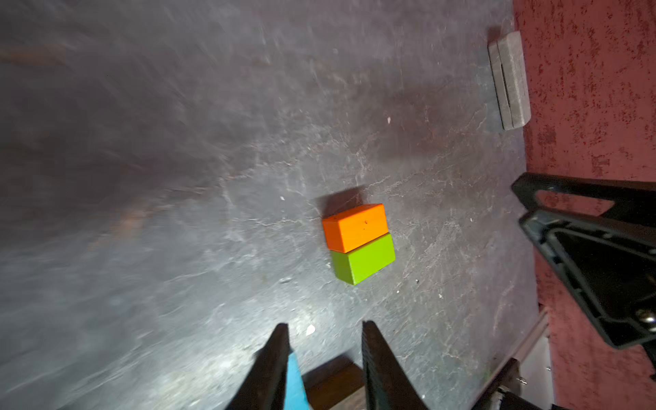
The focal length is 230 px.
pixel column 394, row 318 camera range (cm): 28.6
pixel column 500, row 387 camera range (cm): 41.0
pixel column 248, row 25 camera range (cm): 19.6
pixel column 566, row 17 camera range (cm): 48.2
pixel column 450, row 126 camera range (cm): 36.7
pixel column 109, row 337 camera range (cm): 14.5
